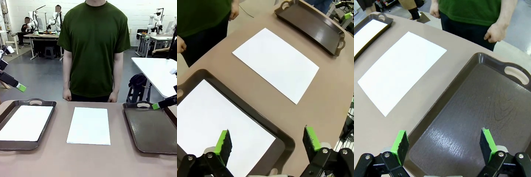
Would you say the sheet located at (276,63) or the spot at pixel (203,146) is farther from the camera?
The sheet located at (276,63).
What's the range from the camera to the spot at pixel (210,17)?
Approx. 49.7 cm.
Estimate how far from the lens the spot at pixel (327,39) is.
Approx. 63.8 cm.
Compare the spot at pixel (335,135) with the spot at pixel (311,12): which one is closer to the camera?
The spot at pixel (335,135).
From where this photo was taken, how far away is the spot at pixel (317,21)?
Approx. 68.9 cm.
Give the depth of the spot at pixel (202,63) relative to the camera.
Approx. 43.0 cm.
